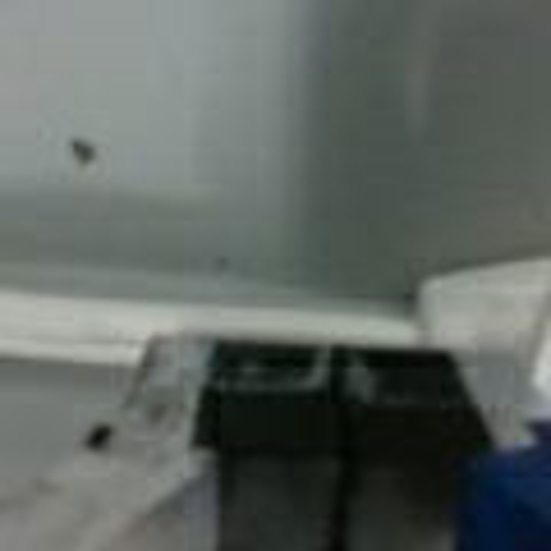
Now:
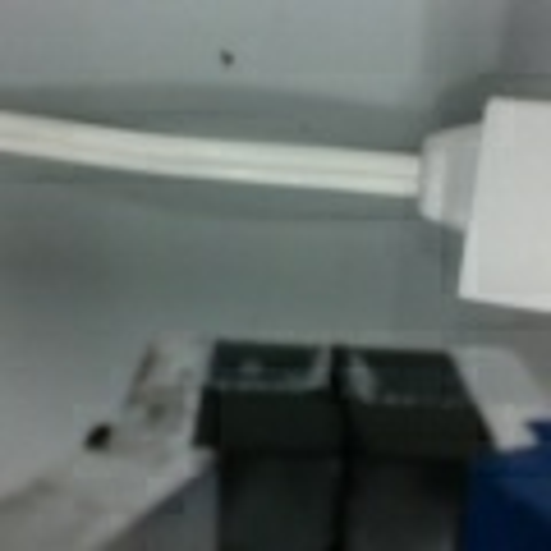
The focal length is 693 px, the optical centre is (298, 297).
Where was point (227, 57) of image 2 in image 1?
[82, 155]
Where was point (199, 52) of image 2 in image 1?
[33, 146]
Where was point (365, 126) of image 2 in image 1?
[316, 267]
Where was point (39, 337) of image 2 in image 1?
out of view
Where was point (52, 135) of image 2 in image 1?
out of view
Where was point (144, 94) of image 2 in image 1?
out of view
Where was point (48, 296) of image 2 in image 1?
out of view
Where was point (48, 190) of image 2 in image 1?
out of view
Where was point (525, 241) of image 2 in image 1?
out of view
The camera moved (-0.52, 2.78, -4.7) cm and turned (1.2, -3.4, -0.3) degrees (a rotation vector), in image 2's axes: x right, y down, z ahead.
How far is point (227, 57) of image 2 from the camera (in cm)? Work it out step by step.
Same point in image 1: (82, 155)
Lens distortion: small
Without the rotation = (82, 155) rotated by (-1.2, 3.4, 0.3) degrees = (128, 171)
Shift in y = 171 − 57 = 114 px
Pixels from centre = 171 − 297 = -126 px
Depth = (focal length × move down − pixels from centre × move ahead) / shift = (693 × 2.78 − (-126) × (-4.7)) / 114 = (1926.54 − 592.2) / 114 = 1334.34 / 114 = 11.7 cm
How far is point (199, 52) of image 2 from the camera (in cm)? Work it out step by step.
Same point in image 1: (33, 146)
Lens distortion: small
Without the rotation = (33, 146) rotated by (-1.2, 3.4, 0.3) degrees = (81, 163)
Shift in x = 81 − 199 = -118 px
Pixels from centre = 81 − 298 = -217 px
Depth = (focal length × move right − pixels from centre × move ahead) / shift = (693 × (-0.52) − (-217) × (-4.7)) / (-118) = (-360.36 − 1019.9) / (-118) = -1380.26 / (-118) = 11.7 cm
